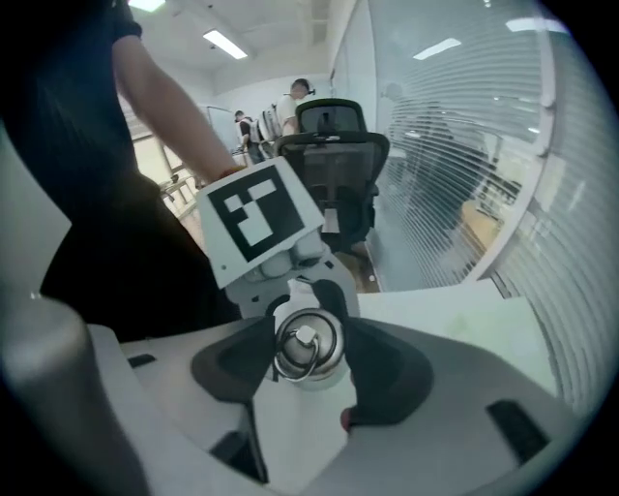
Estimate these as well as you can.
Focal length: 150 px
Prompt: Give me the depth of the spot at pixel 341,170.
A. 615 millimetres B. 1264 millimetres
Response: A.

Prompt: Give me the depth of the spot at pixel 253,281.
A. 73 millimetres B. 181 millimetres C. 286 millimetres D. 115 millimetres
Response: D.

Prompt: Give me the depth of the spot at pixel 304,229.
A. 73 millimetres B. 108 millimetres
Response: B.

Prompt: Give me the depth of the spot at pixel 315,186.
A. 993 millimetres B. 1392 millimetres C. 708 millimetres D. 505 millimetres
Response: C.

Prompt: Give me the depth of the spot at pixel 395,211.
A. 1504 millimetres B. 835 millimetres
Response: B.

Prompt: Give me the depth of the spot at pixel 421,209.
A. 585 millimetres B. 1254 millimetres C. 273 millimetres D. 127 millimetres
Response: A.

